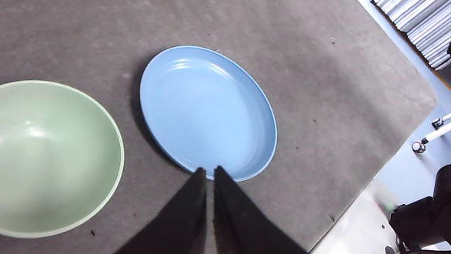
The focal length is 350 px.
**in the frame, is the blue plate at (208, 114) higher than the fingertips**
Yes.

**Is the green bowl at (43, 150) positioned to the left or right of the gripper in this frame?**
Confirmed: left.

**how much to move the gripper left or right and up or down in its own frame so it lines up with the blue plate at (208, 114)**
It's 0.1 inches left and 4.7 inches down.

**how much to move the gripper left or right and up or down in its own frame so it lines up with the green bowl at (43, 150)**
It's 6.5 inches left and 4.0 inches down in the gripper's frame.

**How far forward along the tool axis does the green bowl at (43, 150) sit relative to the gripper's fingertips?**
About 7.8 inches.

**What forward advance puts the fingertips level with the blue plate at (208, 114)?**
About 12.8 inches along the axis.

